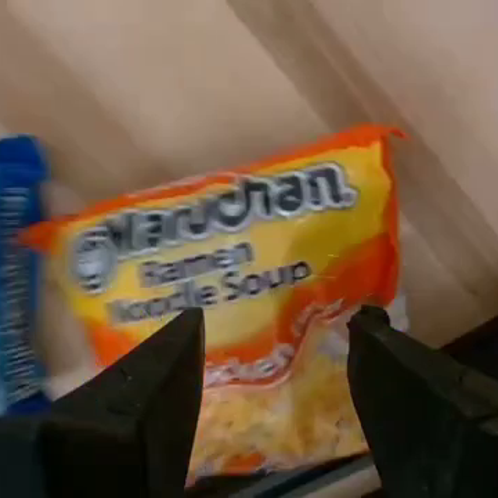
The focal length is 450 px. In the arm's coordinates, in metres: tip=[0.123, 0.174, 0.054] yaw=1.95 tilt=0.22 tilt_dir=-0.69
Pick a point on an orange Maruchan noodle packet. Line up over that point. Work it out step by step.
Orange Maruchan noodle packet: pixel (242, 289)
Spot straight below the gripper: (288, 270)
Gap right in the picture ≈ -0.013 m
Gap up in the picture ≈ -0.007 m
Picture right, in the arm's axes = (cos(yaw), sin(yaw)) = (cos(1.95), sin(1.95)) = (-0.370, 0.929)
Picture up, in the arm's axes = (-sin(yaw), cos(yaw)) = (-0.929, -0.370)
Move = gap right * picture right + gap up * picture up = -0.013 * (-0.370, 0.929) + (-0.007) * (-0.929, -0.370) = (0.011, -0.009) m
New position = tip + move = (0.123, 0.174) + (0.011, -0.009) = (0.134, 0.165) m
Distance to move = sqrt(0.011^2 + (-0.009)^2) = 0.014 m
Lined up before moving (within 0.02 m)? 0.014 < 0.02, so yes
